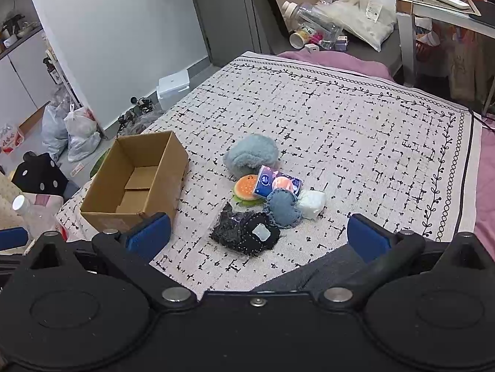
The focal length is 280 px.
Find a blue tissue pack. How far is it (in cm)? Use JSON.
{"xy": [271, 179], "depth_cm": 43.5}
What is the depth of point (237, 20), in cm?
149.0
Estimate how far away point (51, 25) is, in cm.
101.9
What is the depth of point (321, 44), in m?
0.899
